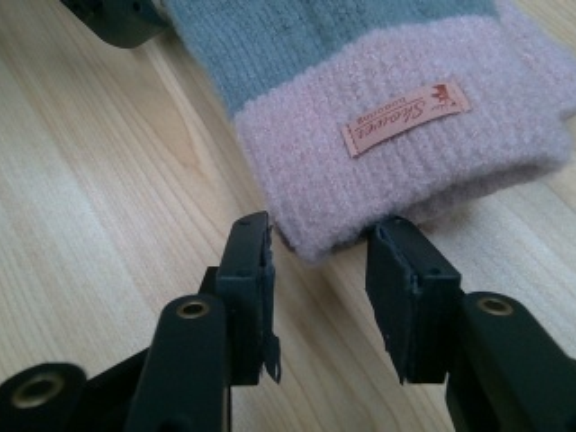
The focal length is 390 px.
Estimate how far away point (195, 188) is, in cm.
13.7
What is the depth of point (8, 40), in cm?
15.8
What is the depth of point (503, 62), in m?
0.10
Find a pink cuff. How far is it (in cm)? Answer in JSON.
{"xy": [407, 143], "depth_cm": 10.0}
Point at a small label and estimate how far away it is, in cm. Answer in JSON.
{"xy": [405, 116], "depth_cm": 10.1}
